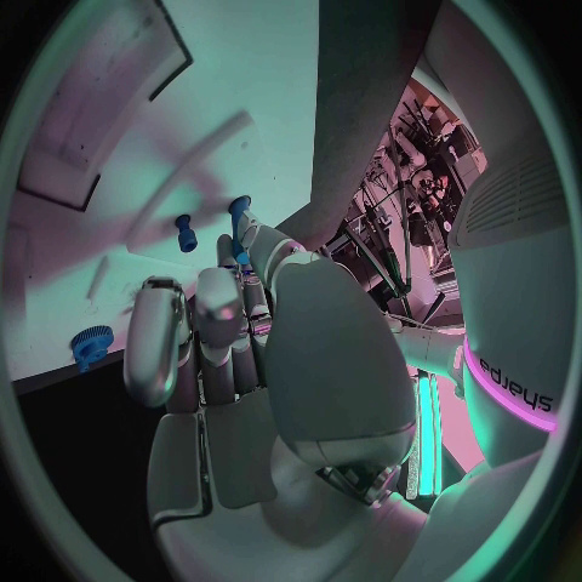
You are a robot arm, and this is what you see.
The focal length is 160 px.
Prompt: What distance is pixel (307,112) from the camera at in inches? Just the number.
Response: 3.6

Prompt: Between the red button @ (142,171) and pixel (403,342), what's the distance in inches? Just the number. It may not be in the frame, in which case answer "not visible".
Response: not visible

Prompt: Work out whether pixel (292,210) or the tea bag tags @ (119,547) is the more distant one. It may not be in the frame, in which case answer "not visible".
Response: not visible

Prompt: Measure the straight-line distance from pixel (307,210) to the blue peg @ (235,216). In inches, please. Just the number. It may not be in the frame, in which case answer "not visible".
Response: 6.5

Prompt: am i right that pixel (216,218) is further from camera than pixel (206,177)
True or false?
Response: true

